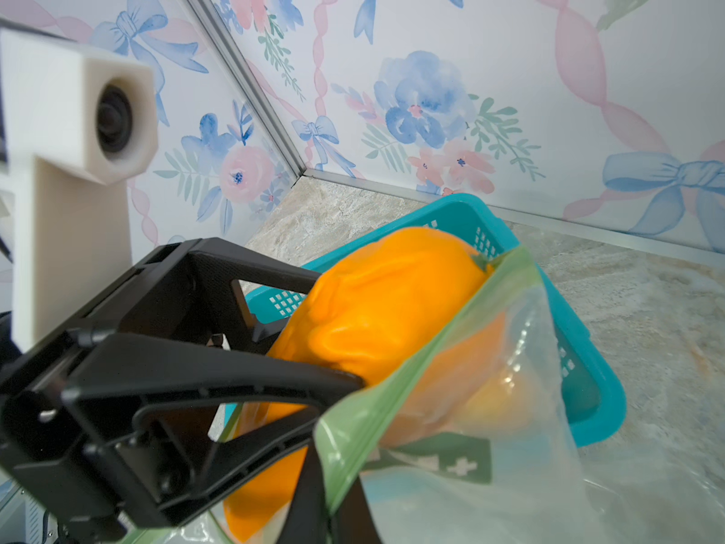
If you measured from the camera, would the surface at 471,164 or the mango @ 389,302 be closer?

I'd say the mango @ 389,302.

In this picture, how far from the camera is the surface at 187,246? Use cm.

Estimated at 13.4 centimeters.

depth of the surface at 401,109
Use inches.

It's about 18.7 inches away.

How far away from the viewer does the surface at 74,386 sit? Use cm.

It's about 6.8 centimeters away.

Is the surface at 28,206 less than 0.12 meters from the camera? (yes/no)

Yes.

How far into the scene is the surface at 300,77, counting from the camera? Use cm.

Approximately 54.9 centimeters.

